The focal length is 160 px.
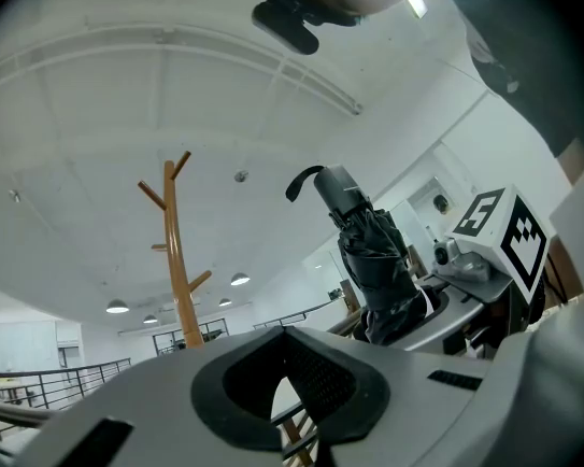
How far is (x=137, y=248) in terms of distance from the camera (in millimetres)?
2816

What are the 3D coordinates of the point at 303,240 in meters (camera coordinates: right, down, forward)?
(0.280, 0.164, 3.823)

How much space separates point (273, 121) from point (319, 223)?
211.5 cm

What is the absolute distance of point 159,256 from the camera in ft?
11.111

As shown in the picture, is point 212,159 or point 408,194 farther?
point 408,194

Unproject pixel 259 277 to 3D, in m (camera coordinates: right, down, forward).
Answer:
(-1.100, 1.487, 5.332)

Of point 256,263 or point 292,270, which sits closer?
point 292,270

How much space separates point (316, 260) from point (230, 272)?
319.3 cm

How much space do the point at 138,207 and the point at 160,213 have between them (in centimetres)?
44.5

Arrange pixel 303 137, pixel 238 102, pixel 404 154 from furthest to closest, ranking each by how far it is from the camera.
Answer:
pixel 303 137 → pixel 404 154 → pixel 238 102

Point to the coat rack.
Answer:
[177,260]

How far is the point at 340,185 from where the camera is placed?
0.510ft

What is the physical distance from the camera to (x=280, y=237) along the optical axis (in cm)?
426.2

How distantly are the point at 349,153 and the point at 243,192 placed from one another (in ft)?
6.932

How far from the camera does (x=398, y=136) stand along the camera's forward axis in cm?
211.4

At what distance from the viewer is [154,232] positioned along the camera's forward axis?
2828 mm

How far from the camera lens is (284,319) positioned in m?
4.629

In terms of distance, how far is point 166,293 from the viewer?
15.727ft
